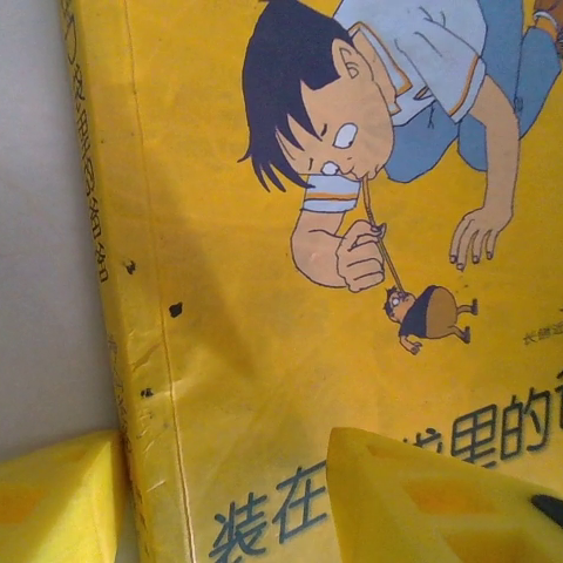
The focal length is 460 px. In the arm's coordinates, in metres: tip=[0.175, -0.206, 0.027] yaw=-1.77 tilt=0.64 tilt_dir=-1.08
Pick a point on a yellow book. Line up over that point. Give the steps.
Yellow book: at (340, 194)
Going straight down, the gripper lands at: (226, 450)
Offset right in the picture: about 0.025 m
Offset up in the picture: about 0.052 m
Picture right, in the arm's axes = (cos(yaw), sin(yaw)) = (cos(-1.77), sin(-1.77)) = (-0.198, -0.980)
Picture up, in the arm's axes = (-sin(yaw), cos(yaw)) = (0.980, -0.198)
Move = offset right * picture right + offset up * picture up = 0.025 * (-0.198, -0.980) + 0.052 * (0.980, -0.198) = (0.046, -0.035) m
Goal = tip + move = (0.175, -0.206) + (0.046, -0.035) = (0.221, -0.241) m
Length of the move = sqrt(0.046^2 + (-0.035)^2) = 0.058 m
Lined up already (within 0.02 m)? 0.058 >= 0.02, so no
